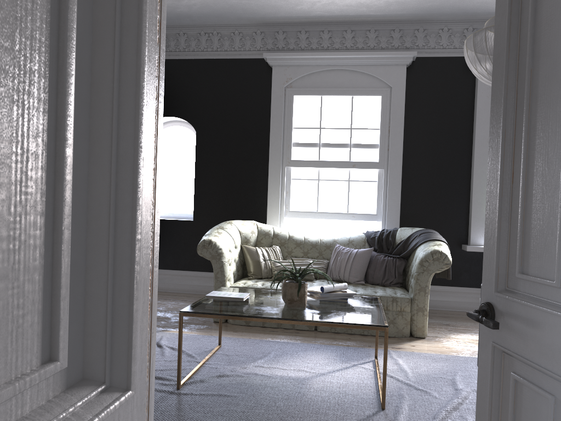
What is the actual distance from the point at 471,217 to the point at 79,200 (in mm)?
6506

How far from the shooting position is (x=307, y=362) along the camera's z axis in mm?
4152

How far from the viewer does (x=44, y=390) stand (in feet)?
1.84

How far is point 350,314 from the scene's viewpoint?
3.51m

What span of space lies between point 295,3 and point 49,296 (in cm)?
628

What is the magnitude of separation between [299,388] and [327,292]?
2.64ft

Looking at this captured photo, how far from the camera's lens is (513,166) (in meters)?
1.55

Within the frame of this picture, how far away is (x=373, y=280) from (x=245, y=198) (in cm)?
235

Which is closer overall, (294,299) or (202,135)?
(294,299)

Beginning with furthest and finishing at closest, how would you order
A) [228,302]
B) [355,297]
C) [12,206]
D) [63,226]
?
[355,297]
[228,302]
[63,226]
[12,206]

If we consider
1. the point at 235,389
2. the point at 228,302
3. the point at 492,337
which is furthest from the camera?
the point at 228,302

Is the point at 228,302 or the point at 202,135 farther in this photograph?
the point at 202,135

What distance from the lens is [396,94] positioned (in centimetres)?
660

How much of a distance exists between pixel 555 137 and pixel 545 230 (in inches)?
10.3

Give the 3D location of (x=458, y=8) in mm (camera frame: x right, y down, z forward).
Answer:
(2243, -2661, 6109)

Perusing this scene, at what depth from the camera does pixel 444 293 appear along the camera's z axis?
667 cm

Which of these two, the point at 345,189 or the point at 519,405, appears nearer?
the point at 519,405

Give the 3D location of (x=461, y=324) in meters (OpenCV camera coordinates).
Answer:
(2.16, 1.25, 5.83)

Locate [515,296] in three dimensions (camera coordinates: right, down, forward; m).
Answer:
(0.72, 0.23, 1.50)

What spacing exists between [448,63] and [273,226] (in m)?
3.26

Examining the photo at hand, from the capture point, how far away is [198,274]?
7.19 m

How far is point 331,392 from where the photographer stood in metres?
3.50

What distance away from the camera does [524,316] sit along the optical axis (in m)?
1.44
